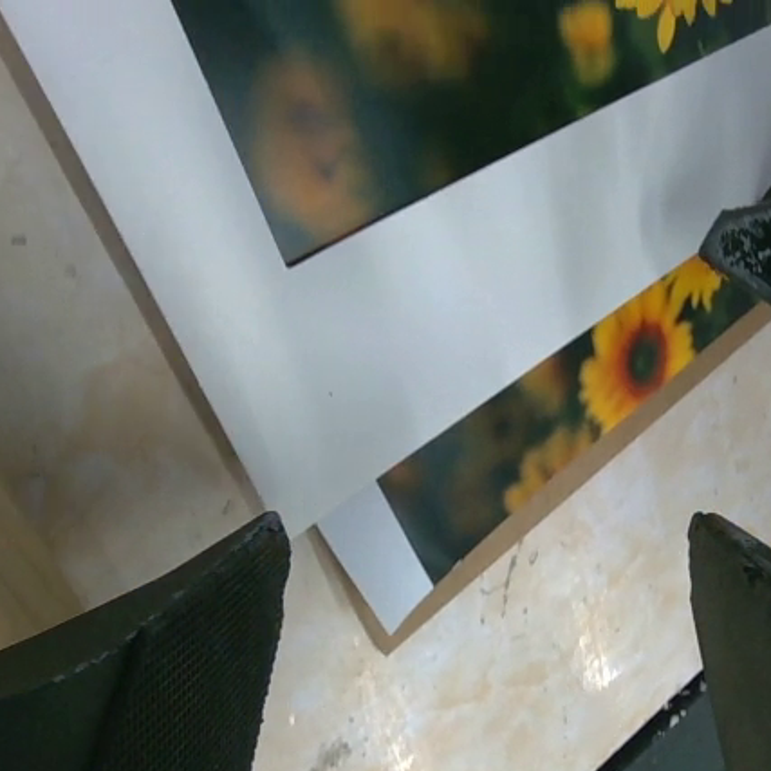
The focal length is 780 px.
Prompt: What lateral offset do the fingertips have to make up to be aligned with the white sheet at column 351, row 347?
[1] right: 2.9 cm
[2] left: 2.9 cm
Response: [2]

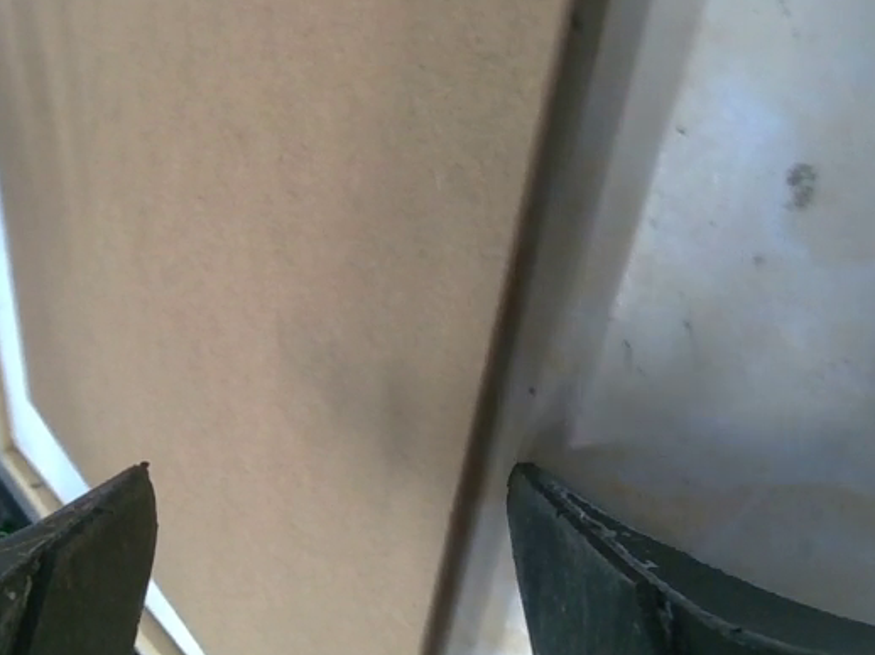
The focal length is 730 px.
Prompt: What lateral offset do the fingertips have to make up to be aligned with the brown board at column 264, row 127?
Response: Left: 1.7 cm.

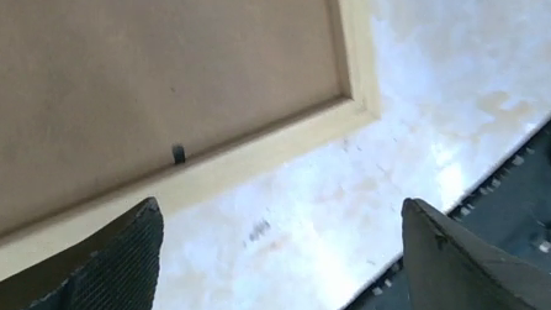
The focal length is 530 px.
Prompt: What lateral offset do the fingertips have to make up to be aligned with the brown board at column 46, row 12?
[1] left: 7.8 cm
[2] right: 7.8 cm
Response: [1]

